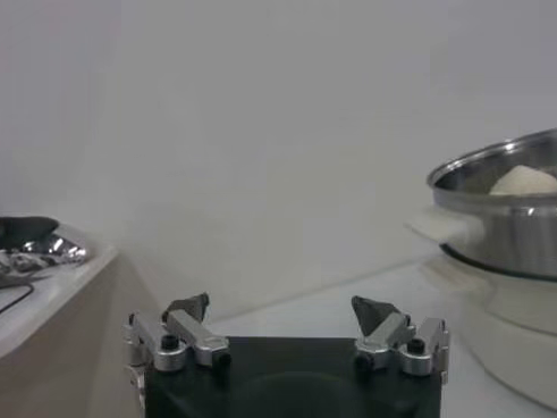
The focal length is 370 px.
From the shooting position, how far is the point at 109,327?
72.7cm

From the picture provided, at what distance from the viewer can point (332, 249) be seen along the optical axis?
0.73 meters

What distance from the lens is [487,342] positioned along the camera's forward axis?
1.291 feet

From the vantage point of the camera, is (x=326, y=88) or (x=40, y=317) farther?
(x=326, y=88)

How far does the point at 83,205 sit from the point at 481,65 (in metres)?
0.77

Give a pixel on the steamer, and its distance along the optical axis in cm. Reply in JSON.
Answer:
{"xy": [550, 227], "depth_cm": 28.7}

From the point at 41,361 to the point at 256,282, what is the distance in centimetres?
46.4

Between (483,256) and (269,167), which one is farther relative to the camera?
(269,167)

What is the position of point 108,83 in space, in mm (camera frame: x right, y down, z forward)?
(-295, -217, 636)

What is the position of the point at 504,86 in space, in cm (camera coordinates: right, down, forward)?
(41.4, -22.3, 69.1)

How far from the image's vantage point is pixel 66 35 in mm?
617

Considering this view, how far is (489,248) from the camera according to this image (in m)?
0.33

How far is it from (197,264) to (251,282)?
110mm

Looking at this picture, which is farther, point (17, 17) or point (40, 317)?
point (17, 17)

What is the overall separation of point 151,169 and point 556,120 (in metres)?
0.76

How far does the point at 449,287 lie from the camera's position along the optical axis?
374mm

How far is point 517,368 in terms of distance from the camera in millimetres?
363

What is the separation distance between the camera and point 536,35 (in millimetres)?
676
